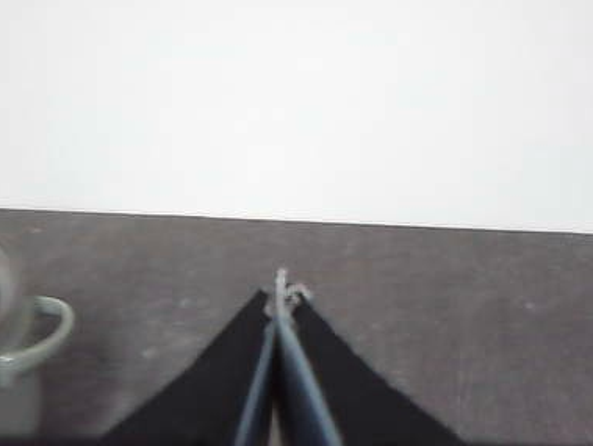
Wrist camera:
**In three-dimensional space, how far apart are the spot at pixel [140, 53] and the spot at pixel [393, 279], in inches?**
About 15.1 inches

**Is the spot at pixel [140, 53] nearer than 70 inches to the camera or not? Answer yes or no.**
Yes

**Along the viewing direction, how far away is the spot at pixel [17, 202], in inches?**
About 35.4 inches

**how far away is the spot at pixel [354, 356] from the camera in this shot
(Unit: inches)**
About 4.0 inches

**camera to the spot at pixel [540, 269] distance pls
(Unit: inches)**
About 31.8 inches

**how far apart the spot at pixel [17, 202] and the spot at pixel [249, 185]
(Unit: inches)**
About 11.8 inches

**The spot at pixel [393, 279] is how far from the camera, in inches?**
About 30.5 inches

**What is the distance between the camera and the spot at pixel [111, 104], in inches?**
About 32.7 inches

